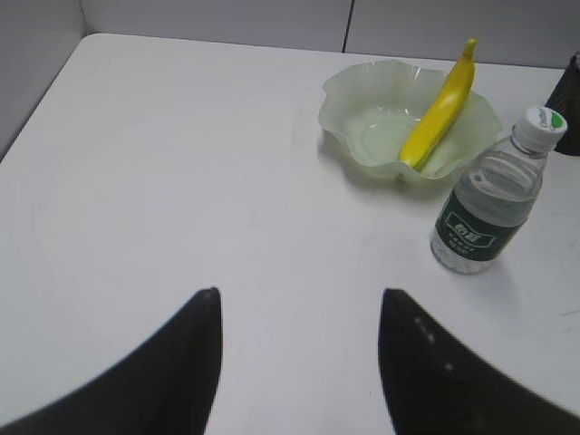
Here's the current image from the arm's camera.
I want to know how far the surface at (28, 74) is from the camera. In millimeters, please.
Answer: Estimated at 535 mm.
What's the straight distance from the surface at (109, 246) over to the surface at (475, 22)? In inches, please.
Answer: About 23.8 in.
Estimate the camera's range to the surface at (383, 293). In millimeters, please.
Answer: Looks like 403 mm.
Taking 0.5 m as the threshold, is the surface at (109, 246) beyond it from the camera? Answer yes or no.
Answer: No.
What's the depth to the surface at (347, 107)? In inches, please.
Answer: 22.1 in from the camera.
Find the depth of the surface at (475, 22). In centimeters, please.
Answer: Roughly 67.7 cm from the viewpoint.
